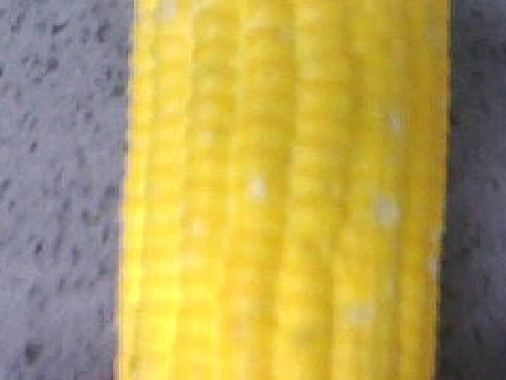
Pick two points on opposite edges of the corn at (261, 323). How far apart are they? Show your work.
Physical size ≈ 4.8 cm
Edges: (117, 318), (437, 331)
Size in pixels = √((437 - 117)² + (331 - 318)²) = 320 px
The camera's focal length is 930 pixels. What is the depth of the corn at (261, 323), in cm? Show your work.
Distance = focal length · physical size / size in pixels = 930 · 4.8 / 320 = 13.9 cm
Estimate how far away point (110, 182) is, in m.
0.173
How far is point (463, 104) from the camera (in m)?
0.179
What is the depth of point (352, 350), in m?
0.129
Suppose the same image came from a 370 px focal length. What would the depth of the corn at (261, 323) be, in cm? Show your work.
Distance = focal length · physical size / size in pixels = 370 · 4.8 / 320 = 5.5 cm
